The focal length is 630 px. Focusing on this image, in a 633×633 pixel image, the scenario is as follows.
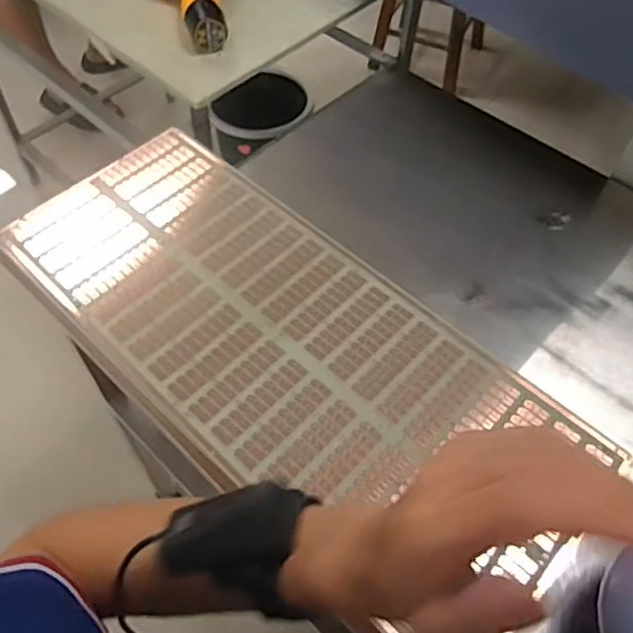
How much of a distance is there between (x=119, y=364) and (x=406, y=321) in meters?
0.28

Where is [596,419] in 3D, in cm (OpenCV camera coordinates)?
(26.5, 9.7, 60.7)

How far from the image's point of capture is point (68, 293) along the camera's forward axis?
24.84 inches

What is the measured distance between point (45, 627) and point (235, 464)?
0.25 meters

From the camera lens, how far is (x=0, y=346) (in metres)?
1.97

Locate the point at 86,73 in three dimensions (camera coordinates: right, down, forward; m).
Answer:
(-0.726, -0.768, 1.946)

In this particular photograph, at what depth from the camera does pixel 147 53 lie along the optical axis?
81.3cm

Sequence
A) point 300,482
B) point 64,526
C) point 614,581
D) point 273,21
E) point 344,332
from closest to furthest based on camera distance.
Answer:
1. point 64,526
2. point 614,581
3. point 300,482
4. point 344,332
5. point 273,21

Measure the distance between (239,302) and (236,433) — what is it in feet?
0.47

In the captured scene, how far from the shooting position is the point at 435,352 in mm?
609

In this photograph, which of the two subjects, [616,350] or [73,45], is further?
[73,45]

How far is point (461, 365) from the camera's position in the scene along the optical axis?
60.4 cm

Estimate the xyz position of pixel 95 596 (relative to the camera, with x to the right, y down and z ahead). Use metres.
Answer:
(-0.126, 0.160, 0.359)

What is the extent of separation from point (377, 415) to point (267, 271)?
0.19 meters

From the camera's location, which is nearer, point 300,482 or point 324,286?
point 300,482

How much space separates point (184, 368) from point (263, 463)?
0.12 metres

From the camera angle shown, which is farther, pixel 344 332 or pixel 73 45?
pixel 73 45

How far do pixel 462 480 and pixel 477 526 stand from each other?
17mm

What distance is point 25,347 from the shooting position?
6.567 feet

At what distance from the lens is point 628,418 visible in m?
0.61

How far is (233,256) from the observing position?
0.67m

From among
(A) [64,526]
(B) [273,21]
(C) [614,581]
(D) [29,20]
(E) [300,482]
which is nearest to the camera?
(A) [64,526]

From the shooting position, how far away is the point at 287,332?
61.5cm
